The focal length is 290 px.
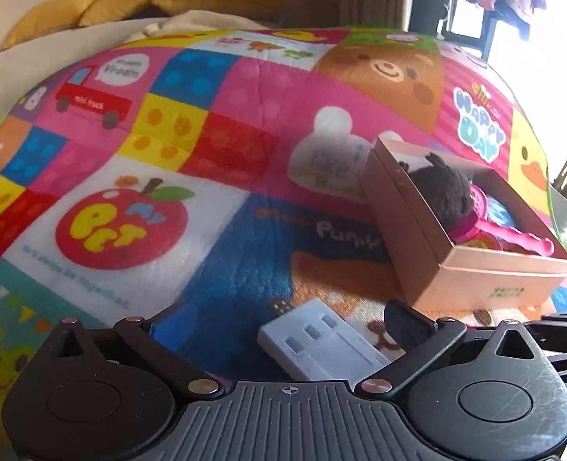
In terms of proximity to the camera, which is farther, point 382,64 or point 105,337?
point 382,64

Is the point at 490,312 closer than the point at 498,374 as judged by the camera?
No

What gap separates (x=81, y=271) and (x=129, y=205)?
3.65 inches

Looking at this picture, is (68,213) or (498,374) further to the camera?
(68,213)

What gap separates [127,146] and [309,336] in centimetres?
32.8

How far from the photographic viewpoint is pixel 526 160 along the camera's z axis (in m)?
0.422

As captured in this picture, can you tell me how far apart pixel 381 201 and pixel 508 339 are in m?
0.229

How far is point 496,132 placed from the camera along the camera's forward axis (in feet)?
1.321

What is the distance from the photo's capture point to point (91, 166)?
0.309 m

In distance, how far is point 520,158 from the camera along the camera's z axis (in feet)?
1.379

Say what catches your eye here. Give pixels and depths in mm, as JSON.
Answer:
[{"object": "white adapter", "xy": [319, 344], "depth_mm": 159}, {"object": "play mat", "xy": [225, 246], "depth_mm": 241}]

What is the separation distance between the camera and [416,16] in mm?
712

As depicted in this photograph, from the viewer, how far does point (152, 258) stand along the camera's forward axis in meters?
0.212

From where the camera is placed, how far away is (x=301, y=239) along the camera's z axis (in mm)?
263

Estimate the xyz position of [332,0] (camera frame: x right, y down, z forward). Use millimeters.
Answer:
(155, -754, 736)

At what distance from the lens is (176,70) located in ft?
1.104

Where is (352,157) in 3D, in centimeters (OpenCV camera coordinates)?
(8.7, -9.2, 35.8)

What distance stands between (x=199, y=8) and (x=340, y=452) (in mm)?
999
